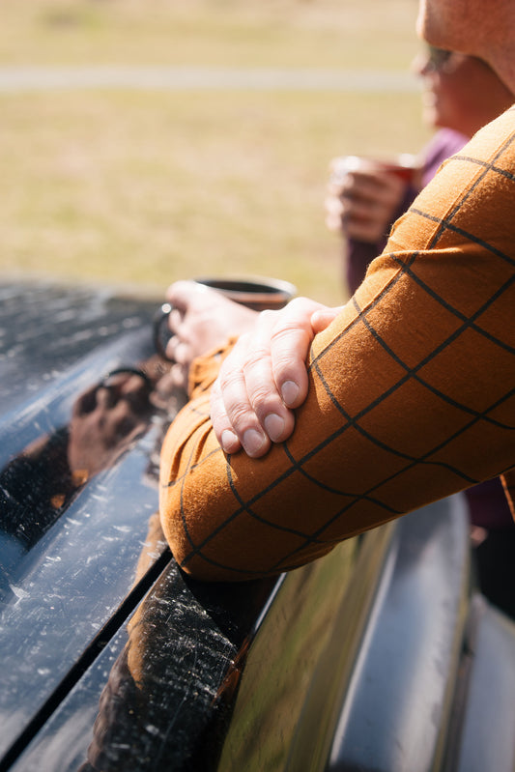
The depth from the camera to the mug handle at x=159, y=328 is 1197 millimeters.
